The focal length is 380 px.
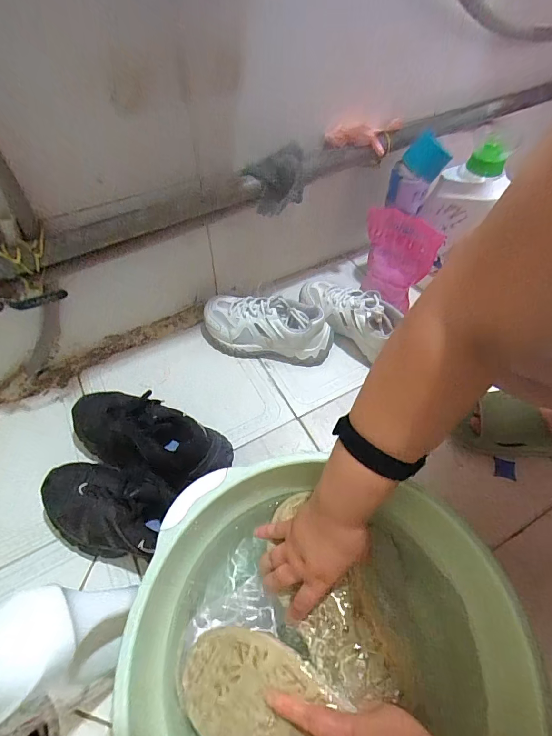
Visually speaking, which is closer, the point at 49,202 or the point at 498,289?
the point at 498,289

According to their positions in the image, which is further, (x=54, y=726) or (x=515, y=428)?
(x=515, y=428)

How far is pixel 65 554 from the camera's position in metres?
0.52

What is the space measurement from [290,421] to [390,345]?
35.1 cm

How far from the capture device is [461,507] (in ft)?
1.80

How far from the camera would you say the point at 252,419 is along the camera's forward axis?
0.63 m

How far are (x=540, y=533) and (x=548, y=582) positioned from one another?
0.199ft

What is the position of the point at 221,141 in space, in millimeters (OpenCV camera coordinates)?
(-82, -342, 570)

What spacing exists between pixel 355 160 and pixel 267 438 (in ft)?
1.58

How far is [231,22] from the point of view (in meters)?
0.36

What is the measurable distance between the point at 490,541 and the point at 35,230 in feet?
2.39

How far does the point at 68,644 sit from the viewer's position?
0.29m

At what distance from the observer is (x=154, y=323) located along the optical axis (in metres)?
0.73

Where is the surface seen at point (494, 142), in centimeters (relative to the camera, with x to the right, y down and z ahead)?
(33.3, -34.3, 57.4)

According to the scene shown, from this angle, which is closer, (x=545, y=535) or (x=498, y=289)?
(x=498, y=289)

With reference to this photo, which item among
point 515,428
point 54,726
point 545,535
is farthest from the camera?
point 515,428

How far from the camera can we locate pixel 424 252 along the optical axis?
25.49 inches

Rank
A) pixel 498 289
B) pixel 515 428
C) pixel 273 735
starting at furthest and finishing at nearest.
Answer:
1. pixel 515 428
2. pixel 273 735
3. pixel 498 289

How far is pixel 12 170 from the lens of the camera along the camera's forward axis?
0.42 m

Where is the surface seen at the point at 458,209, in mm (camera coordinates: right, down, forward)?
(311, -271, 642)

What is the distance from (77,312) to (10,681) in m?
0.51

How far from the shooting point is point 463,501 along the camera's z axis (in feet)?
1.81

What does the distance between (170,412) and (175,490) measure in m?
0.11
